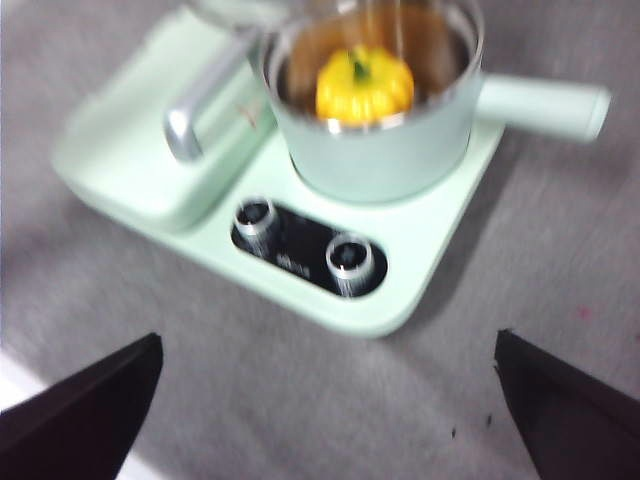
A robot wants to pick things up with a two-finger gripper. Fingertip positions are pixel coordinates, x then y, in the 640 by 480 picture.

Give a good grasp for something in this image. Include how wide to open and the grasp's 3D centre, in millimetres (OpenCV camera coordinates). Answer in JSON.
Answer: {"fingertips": [[231, 231], [286, 230]], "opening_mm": 47, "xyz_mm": [-55, -6, 356]}

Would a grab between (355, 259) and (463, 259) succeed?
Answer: No

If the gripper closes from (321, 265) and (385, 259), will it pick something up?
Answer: Yes

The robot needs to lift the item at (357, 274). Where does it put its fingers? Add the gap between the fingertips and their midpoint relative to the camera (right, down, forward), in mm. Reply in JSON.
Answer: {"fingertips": [[316, 276], [388, 254]], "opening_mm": 54, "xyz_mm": [18, 20, 325]}

